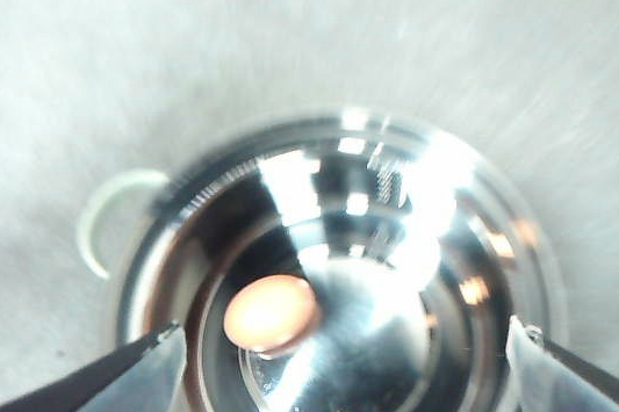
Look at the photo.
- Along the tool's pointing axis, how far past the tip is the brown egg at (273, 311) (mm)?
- 163 millimetres.
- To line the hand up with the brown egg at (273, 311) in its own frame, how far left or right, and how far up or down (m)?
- Left: 0.050 metres and down: 0.085 metres.
